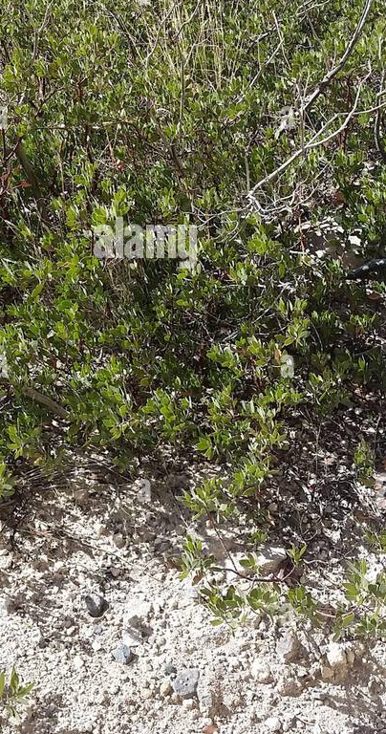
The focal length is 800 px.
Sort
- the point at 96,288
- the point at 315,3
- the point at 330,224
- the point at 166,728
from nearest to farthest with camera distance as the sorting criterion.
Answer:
1. the point at 166,728
2. the point at 96,288
3. the point at 330,224
4. the point at 315,3

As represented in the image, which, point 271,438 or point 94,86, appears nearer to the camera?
point 271,438

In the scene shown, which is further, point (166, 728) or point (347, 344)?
point (347, 344)

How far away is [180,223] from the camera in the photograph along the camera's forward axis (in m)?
3.40

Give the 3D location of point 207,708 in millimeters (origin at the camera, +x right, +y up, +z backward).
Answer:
(44, -1126, -2803)

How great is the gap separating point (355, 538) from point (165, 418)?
853 millimetres

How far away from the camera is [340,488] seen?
328cm

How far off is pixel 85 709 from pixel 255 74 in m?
3.20

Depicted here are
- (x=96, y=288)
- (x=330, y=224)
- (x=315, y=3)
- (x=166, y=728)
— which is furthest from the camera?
(x=315, y=3)

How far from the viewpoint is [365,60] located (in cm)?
399

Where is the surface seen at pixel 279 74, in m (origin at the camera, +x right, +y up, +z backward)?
(0.48, 1.61, -4.33)

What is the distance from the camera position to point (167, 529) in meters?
3.23

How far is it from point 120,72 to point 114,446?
80.7 inches

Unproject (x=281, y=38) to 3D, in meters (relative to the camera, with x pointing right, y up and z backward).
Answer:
(0.47, 1.74, -4.14)

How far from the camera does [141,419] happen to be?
10.2 feet

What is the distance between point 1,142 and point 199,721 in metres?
2.68

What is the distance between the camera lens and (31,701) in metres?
2.80

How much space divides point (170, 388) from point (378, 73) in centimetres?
210

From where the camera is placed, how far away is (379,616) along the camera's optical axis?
9.54 feet

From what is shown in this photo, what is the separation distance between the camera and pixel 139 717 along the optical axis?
2793mm

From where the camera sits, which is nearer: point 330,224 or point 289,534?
point 289,534

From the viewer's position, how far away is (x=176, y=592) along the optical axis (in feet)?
10.1

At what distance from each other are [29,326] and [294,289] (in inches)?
42.6
